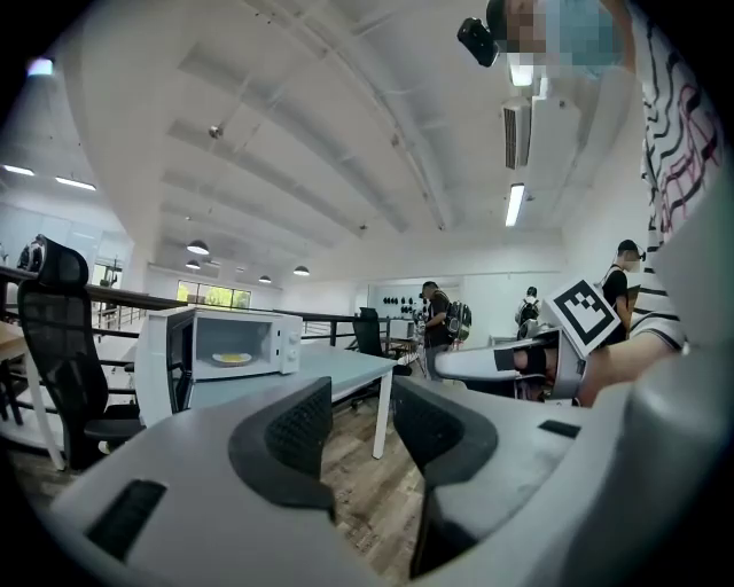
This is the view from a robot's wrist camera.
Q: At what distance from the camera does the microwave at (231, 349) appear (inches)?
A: The camera is 28.1 in from the microwave at (231, 349).
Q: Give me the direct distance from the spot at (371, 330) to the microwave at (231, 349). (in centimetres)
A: That's roughly 160.4 cm.
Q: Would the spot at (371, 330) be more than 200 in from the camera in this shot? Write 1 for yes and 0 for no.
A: 0
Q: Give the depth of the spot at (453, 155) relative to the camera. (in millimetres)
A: Roughly 2213 mm from the viewpoint.
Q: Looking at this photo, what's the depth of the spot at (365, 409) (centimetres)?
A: I'd say 175.1 cm.
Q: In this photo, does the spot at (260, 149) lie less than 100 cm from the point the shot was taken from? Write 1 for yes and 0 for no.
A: 0
